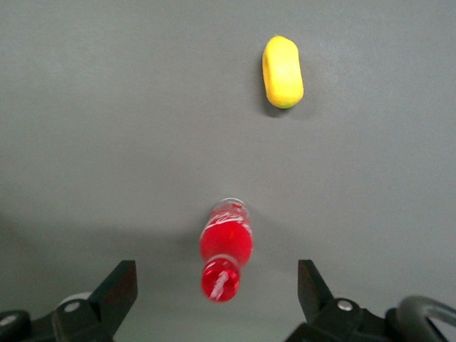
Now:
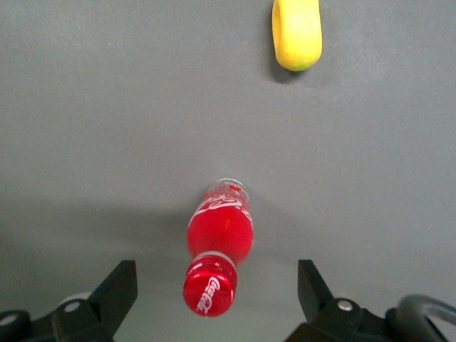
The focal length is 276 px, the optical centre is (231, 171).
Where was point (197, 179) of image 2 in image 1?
[204, 199]
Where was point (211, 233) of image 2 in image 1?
[219, 242]
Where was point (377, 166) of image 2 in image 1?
[357, 183]
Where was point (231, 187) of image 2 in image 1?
[233, 205]
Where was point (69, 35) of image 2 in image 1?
[97, 84]
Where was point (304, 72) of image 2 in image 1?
[291, 108]
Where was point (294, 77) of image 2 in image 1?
[283, 112]
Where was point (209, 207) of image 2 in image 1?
[217, 222]
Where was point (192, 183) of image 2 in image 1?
[200, 203]
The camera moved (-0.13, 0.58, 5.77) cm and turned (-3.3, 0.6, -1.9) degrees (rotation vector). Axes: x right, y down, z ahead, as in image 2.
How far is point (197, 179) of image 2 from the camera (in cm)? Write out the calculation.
Same point in image 1: (204, 199)
Lens distortion: small
With the camera's turn undone = (204, 199) rotated by (3.3, -0.6, 1.9) degrees = (201, 182)
Disparity in x = 201 - 197 = 4 px, too small to triangulate
Depth by eye ≈ 31.7 cm
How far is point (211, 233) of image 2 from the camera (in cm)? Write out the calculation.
Same point in image 1: (219, 242)
Lens distortion: small
With the camera's turn undone = (219, 242) rotated by (3.3, -0.6, 1.9) degrees = (214, 225)
Disparity in y = 225 - 233 = -8 px, too small to triangulate
Depth by eye ≈ 18.1 cm
